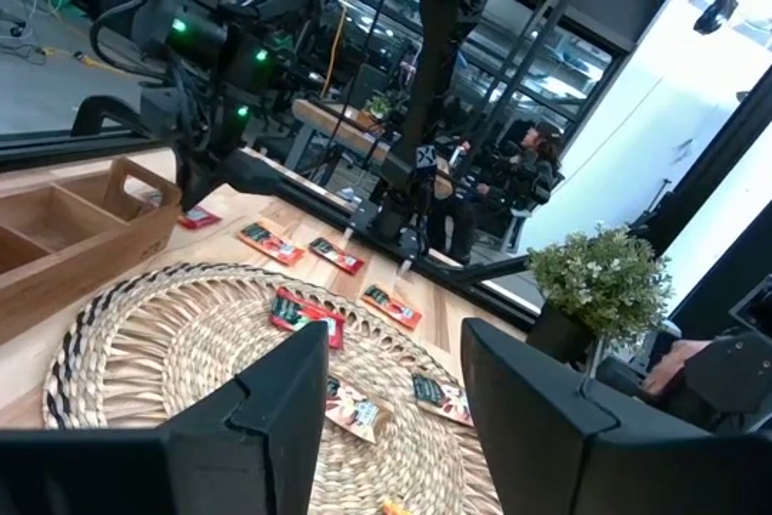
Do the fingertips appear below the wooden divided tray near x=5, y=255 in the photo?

yes

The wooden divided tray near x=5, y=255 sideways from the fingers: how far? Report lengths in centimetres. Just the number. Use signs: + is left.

25.3

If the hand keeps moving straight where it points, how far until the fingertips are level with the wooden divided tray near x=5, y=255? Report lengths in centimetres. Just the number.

20.2

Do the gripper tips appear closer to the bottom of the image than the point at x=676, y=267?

yes

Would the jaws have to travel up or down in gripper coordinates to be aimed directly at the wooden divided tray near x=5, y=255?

down

